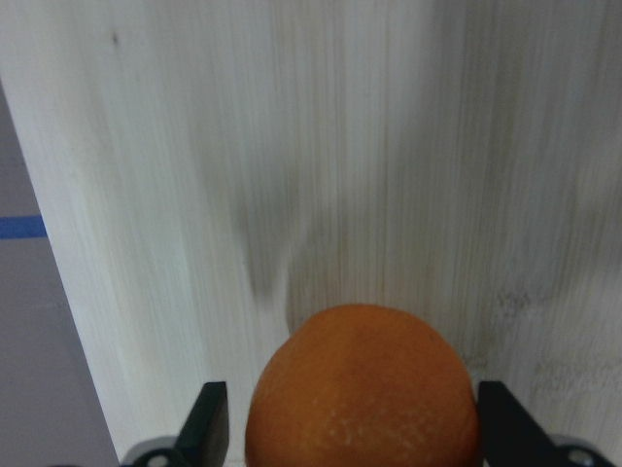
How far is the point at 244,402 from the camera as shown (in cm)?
19.6

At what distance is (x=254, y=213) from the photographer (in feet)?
0.525

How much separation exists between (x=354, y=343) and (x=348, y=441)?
1.06 inches

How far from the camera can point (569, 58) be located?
5.21 inches

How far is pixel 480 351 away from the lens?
0.176m

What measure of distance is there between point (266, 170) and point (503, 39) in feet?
0.272

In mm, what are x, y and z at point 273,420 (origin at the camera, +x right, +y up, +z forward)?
(-11, -51, 123)

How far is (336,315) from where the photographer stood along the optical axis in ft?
0.487

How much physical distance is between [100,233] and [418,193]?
11.7cm

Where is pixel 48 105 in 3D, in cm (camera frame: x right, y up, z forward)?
(-8.9, 4.3, 15.1)

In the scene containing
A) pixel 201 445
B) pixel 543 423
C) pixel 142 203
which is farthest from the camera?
pixel 543 423

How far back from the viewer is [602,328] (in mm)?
167

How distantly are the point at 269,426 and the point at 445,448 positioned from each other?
0.152 ft

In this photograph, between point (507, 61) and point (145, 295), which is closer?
point (507, 61)

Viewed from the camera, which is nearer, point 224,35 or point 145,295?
point 224,35

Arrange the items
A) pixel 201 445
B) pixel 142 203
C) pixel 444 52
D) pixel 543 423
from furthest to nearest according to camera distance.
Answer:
pixel 543 423, pixel 142 203, pixel 444 52, pixel 201 445

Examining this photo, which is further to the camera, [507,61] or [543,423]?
[543,423]

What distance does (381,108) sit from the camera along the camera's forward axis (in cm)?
14.2

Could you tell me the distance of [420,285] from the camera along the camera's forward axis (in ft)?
0.545

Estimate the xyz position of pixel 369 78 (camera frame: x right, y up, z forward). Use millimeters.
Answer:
(17, 48, 139)

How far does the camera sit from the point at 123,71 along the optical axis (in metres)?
0.144

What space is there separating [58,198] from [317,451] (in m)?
0.126
